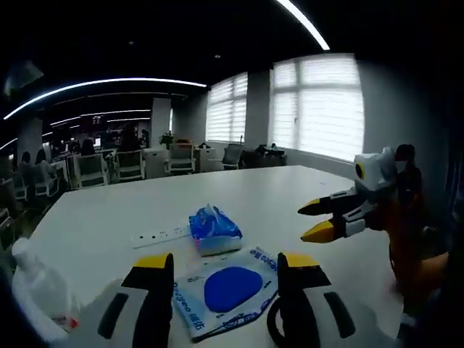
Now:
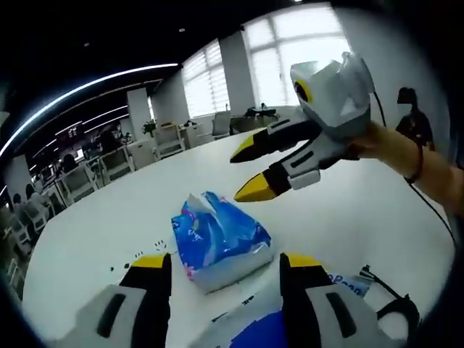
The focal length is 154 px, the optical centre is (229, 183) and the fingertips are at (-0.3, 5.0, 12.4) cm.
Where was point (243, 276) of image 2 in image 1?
[223, 252]
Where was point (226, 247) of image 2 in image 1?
[219, 231]
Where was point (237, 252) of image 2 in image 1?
[224, 234]
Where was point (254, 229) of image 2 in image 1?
[234, 228]
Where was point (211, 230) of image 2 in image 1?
[213, 223]
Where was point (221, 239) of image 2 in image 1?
[217, 228]
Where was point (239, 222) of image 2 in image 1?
[227, 223]
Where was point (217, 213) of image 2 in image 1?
[218, 217]
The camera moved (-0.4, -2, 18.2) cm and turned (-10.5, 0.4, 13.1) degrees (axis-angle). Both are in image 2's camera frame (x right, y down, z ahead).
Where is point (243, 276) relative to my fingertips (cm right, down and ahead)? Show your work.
Same point in image 1: (223, 252)
Lens distortion: too large to triangulate
Estimated depth ≈ 16.2 cm
Right of the camera ≈ 1.7 cm
Down from the camera ≈ 11.3 cm
From the fingertips = (right, down, depth) - fingertips = (1.7, 11.3, 16.2) - (-0.3, 5.0, 12.4) = (2.0, 6.3, 3.8) cm
Between the fingers? no
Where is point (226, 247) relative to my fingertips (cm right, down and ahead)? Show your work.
Same point in image 1: (219, 231)
Lens distortion: small
With the camera's turn undone = (219, 231) rotated by (10.5, -0.4, -13.1) degrees = (226, 203)
Parallax in y = 203 - 247 = -44 px
Pixels from centre = 203 - 183 = 20 px
Depth = (focal length * move down - pixels from centre * move ahead) / parallax = (154 * (-2) - 20 * 18.2) / (-44) = (-308 - 364) / (-44) = -672 / (-44) = 15.3 cm
Right of the camera ≈ -0.3 cm
Down from the camera ≈ 6.7 cm
From the fingertips = (right, down, depth) - fingertips = (-0.3, 6.7, 15.3) - (-0.3, 5.0, 12.4) = (0.0, 1.7, 2.9) cm
Between the fingers? no
